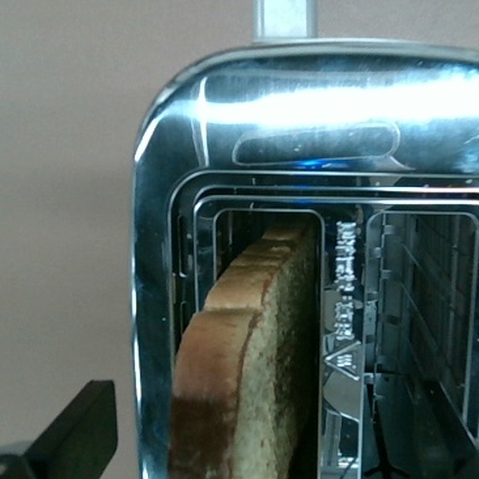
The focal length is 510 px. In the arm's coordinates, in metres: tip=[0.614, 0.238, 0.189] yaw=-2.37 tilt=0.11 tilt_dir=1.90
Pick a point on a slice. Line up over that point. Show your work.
Slice: at (244, 382)
Where the gripper would land: (267, 391)
Gap right in the picture ≈ -0.005 m
Gap up in the picture ≈ 0.013 m
Picture right, in the arm's axes = (cos(yaw), sin(yaw)) = (cos(-2.37), sin(-2.37)) = (-0.717, -0.697)
Picture up, in the arm's axes = (-sin(yaw), cos(yaw)) = (0.697, -0.717)
Move = gap right × picture right + gap up × picture up = -0.005 × (-0.717, -0.697) + 0.013 × (0.697, -0.717) = (0.013, -0.006) m
Target = tip + move = (0.614, 0.238) + (0.013, -0.006) = (0.627, 0.232) m
Length of the move = √(0.013² + (-0.006)²) = 0.014 m
Lined up before the move (within 0.02 m)? 0.014 < 0.02, so yes
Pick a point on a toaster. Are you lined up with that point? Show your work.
Toaster: at (420, 153)
Where the gripper would land: (267, 391)
Gap right in the picture ≈ 0.050 m
Gap up in the picture ≈ 0.074 m
Picture right, in the arm's axes = (cos(yaw), sin(yaw)) = (cos(-2.37), sin(-2.37)) = (-0.717, -0.697)
Picture up, in the arm's axes = (-sin(yaw), cos(yaw)) = (0.697, -0.717)
Move = gap right × picture right + gap up × picture up = 0.050 × (-0.717, -0.697) + 0.074 × (0.697, -0.717) = (0.016, -0.088) m
Target = tip + move = (0.614, 0.238) + (0.016, -0.088) = (0.630, 0.150) m
Length of the move = √(0.016² + (-0.088)²) = 0.089 m
Lined up (within 0.02 m)? 0.089 ≥ 0.02, so no
